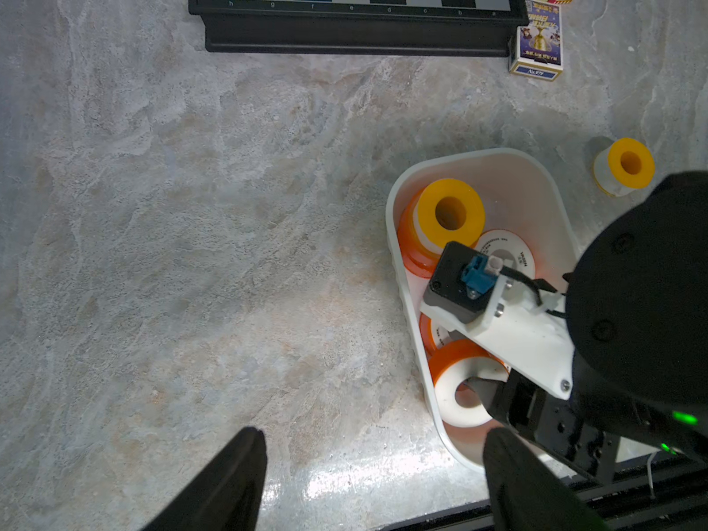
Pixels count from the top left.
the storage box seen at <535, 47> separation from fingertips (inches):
17
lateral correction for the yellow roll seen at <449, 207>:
right
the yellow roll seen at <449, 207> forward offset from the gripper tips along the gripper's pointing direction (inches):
8
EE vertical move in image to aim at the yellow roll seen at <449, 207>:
up
